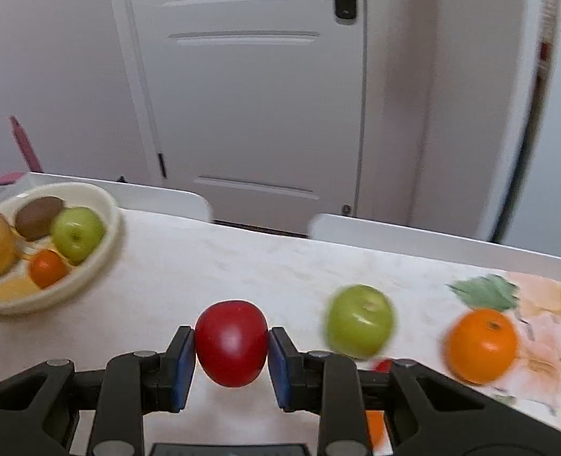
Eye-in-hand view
Question: I'm trying to tell which is farther from the camera, the spot at pixel column 454, row 22 or the spot at pixel column 83, row 165.
Answer: spot at pixel column 83, row 165

Question: In this picture, how far from the camera is the spot at pixel column 187, row 209, in inches?
Answer: 15.9

Question: Which sits further from the lens, the spot at pixel column 153, row 37 or the spot at pixel column 436, row 333?
Answer: spot at pixel column 153, row 37

Question: Could you check if the spot at pixel column 464, row 437 is closer to the camera than 1 inch? Reply YES or NO.
Answer: NO

Question: So how far away from us is the spot at pixel column 341, row 416 in this picture, in inches?
Answer: 2.7

